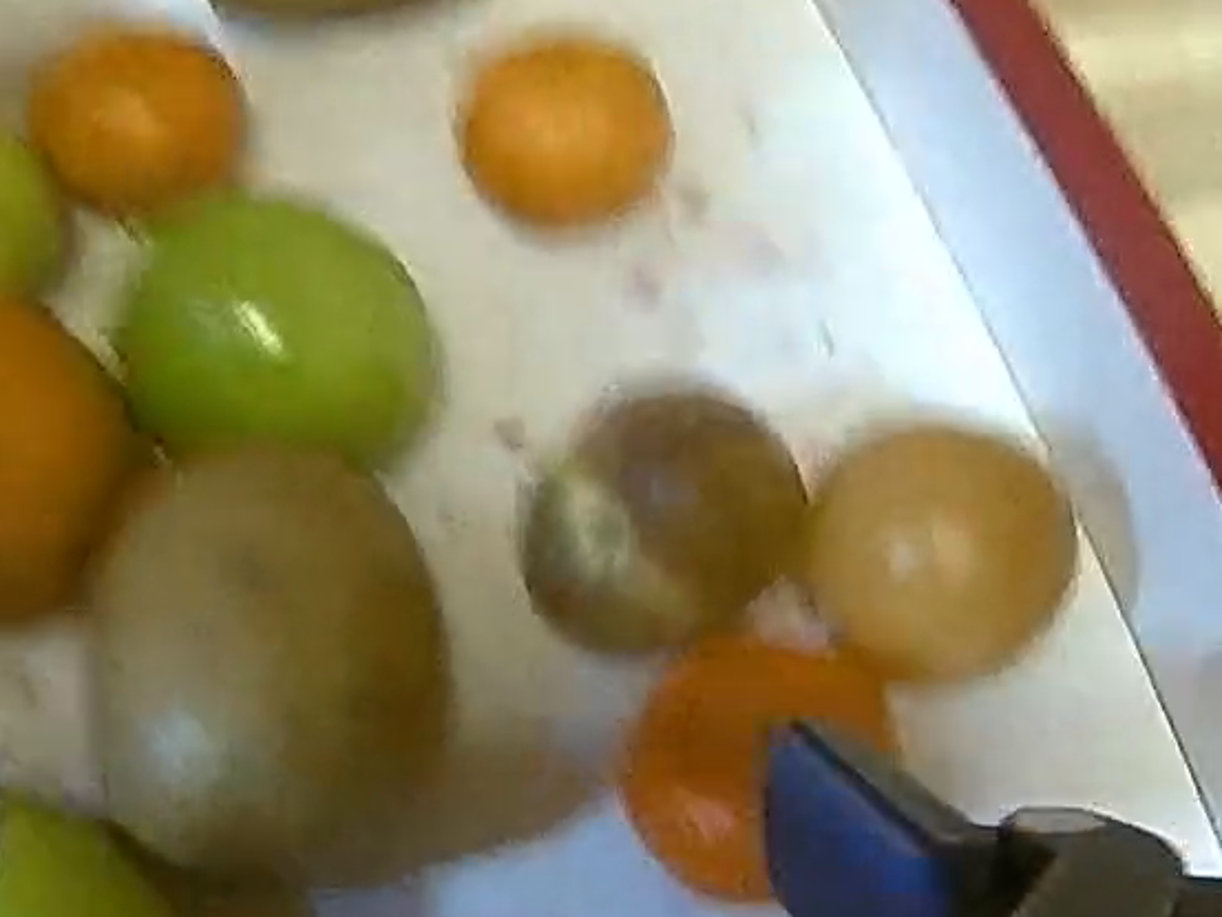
Input: Which is nearer the right edge of the frame, the kiwi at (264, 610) or the larger orange at (692, 772)?
(A) the kiwi
(B) the larger orange
Output: (B)
Input: From the viewpoint of someone standing in front of the camera but facing away from the lens, on which side, right or left, does the kiwi sit relative to the brown fruit at (938, 531)?
(A) left
(B) right
Output: (A)
Input: To swap the brown fruit at (938, 531) and the larger orange at (692, 772), which way should someone at the camera slide the brown fruit at (938, 531), right or left?
(A) right
(B) left
Output: (B)
Input: Rotate this image 180 degrees: would the kiwi then appear lower than the larger orange at (692, 772)?
(A) no
(B) yes
Output: (B)
